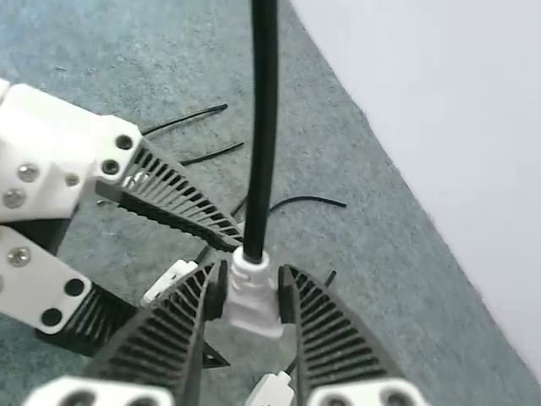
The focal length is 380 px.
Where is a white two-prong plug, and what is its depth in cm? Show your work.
Location: (249, 306)
Edges: (227, 288), (277, 295)
Apparent span = √((277 - 227)² + (295 - 288)²) = 50 px
True span ≈ 1.6 cm
Depth = focal length · true span / apparent span = 380 · 1.6 / 50 = 12.2 cm
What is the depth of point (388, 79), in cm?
55.2
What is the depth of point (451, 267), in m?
0.51
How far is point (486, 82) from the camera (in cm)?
45.0
